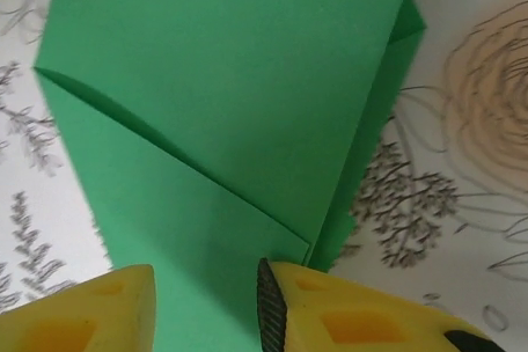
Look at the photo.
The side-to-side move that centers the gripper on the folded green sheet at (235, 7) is 0.2 inches to the right.
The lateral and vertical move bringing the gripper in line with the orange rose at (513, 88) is 2.4 inches to the right and 1.5 inches up.
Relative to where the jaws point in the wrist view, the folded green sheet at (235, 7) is 2.0 inches up.
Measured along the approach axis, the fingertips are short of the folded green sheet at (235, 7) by 1.1 inches.
